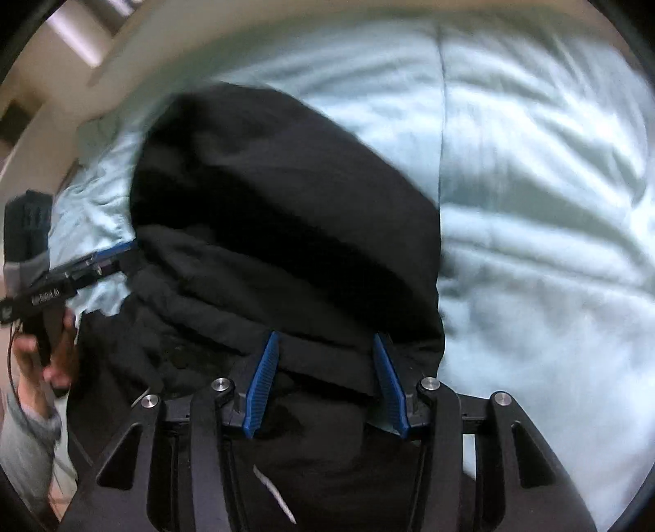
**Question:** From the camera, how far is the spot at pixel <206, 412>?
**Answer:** 6.0 cm.

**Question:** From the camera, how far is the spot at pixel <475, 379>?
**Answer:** 8.3 cm.

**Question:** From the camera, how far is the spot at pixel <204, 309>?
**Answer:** 12.2 cm.

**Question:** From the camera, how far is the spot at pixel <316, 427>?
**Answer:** 9.7 cm.

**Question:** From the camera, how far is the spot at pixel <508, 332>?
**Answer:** 8.2 cm.

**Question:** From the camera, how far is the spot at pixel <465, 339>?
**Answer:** 9.0 cm.

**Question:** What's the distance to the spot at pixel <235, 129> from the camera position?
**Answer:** 10.9 cm.

